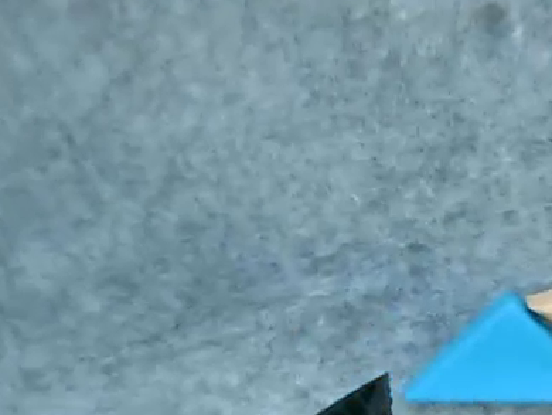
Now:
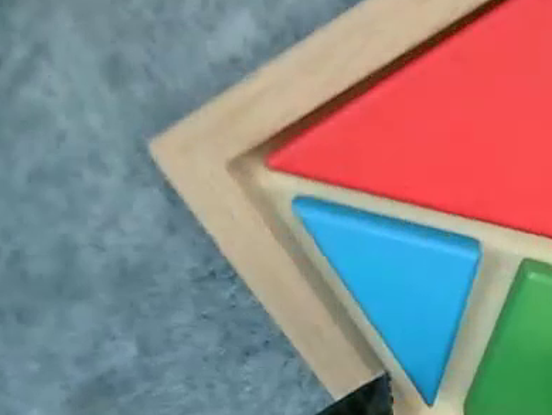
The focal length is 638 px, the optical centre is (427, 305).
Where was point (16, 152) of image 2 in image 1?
out of view
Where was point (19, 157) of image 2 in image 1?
out of view
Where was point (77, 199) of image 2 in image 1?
out of view
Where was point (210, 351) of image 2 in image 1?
out of view
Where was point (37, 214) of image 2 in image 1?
out of view
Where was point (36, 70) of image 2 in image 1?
out of view
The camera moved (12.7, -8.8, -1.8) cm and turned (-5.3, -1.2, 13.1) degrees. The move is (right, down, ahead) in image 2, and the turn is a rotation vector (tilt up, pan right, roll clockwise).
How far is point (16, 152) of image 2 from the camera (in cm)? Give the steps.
In image 1: out of view, so can't triangulate
Depth by eye ≈ 11.5 cm
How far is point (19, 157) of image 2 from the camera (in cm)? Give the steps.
In image 1: out of view, so can't triangulate
Depth by eye ≈ 11.6 cm
